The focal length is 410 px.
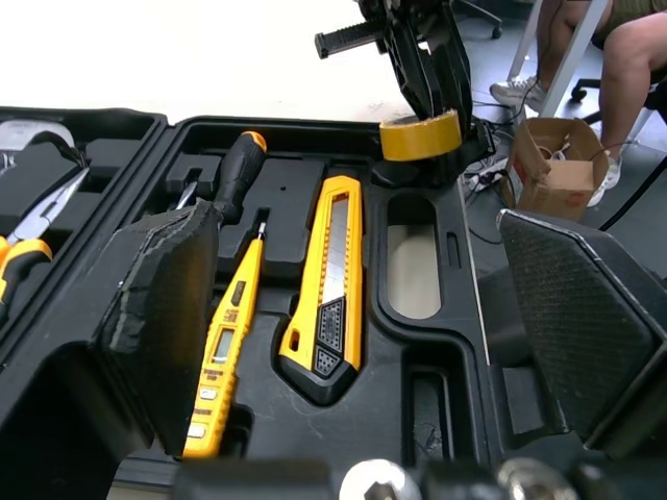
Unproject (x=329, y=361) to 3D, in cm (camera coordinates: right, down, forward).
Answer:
(-0.1, 4.5, 16.4)

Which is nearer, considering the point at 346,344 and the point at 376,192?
the point at 346,344

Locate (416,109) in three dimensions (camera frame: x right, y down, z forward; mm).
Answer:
(48, -81, 240)

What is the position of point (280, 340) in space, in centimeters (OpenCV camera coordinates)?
(-2.3, 4.0, 18.1)

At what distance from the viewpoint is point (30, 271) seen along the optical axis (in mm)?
201

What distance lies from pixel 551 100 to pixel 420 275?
131.8 centimetres

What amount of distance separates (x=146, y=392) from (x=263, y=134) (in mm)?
248

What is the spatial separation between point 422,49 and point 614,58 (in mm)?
1218

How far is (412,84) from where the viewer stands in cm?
23.2

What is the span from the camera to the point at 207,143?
11.51 inches

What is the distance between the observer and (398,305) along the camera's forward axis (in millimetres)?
197

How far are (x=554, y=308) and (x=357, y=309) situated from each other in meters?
0.11

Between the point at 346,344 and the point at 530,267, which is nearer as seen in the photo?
the point at 530,267

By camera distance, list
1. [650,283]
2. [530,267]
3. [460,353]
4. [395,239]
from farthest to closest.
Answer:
[395,239] → [460,353] → [530,267] → [650,283]

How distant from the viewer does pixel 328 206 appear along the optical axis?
0.24m

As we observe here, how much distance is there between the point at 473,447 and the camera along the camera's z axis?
0.14 meters

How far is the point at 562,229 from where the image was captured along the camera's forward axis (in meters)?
0.08

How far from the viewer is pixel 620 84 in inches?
44.59

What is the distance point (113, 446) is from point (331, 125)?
24.7cm

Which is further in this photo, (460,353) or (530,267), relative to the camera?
(460,353)

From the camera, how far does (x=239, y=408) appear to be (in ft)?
0.52

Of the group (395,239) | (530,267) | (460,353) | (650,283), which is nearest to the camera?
(650,283)
